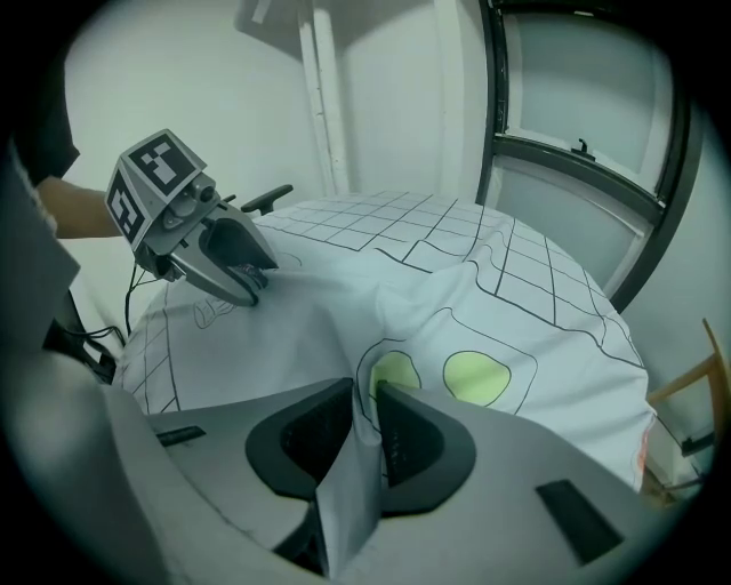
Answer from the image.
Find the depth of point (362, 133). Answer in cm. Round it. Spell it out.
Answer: seventy-nine centimetres
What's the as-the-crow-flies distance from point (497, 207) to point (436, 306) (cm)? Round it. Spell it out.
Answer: one hundred four centimetres
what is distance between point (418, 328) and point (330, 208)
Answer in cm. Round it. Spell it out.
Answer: thirty-seven centimetres
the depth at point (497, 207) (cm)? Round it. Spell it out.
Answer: seventy-seven centimetres
